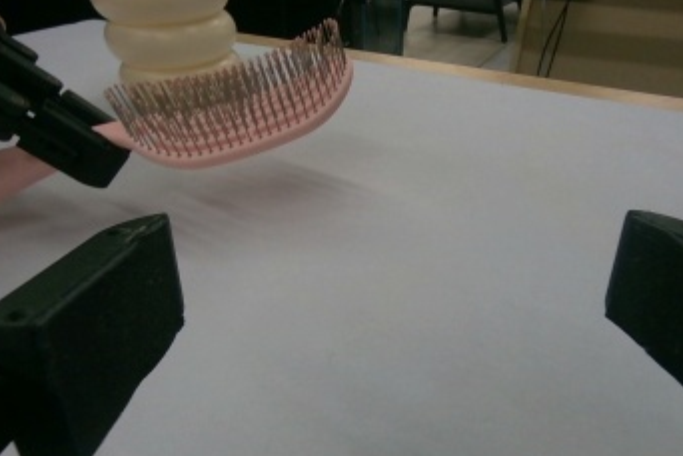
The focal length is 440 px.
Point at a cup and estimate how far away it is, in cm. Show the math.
Pixel: (170, 35)
Edge pixels: (106, 39), (234, 39)
Apparent size = 234 - 106 = 128 px
Real size ≈ 9.6 cm
Distance from the camera = focal length · real size / apparent size = 440 · 9.6 / 128 = 33.0 cm
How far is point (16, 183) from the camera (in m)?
0.211
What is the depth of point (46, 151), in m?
0.197
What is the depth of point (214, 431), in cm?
14.5
